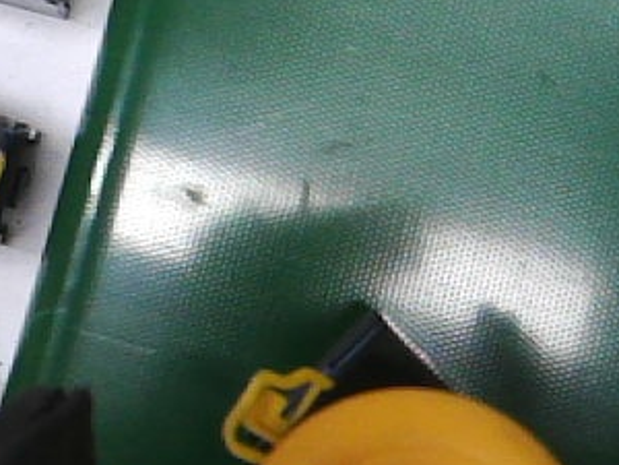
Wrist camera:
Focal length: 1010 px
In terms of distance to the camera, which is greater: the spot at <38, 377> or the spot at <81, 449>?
spot at <38, 377>
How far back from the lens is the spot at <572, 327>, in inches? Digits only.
6.9
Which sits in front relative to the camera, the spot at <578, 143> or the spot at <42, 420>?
spot at <42, 420>
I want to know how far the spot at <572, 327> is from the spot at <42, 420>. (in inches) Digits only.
4.0
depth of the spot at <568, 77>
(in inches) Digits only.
6.9
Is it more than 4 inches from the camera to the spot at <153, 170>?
yes
